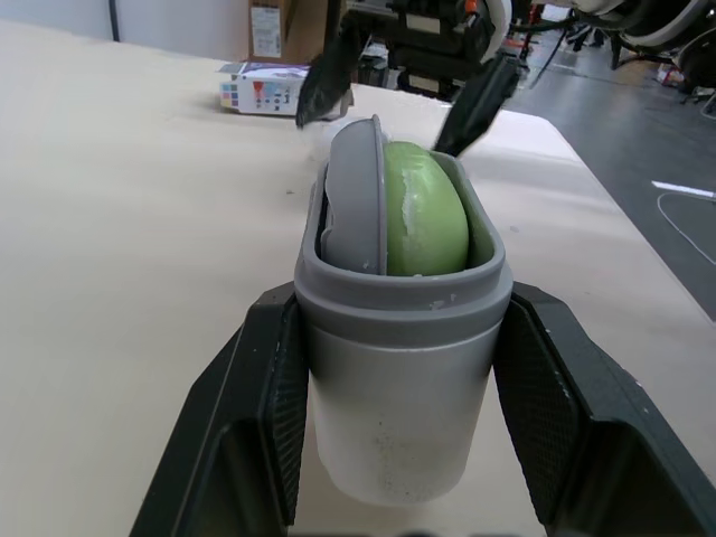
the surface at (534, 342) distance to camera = 7 centimetres.
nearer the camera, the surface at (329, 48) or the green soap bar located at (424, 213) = The green soap bar located at (424, 213).
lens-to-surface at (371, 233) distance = 8 centimetres.
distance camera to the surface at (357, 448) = 9 centimetres.
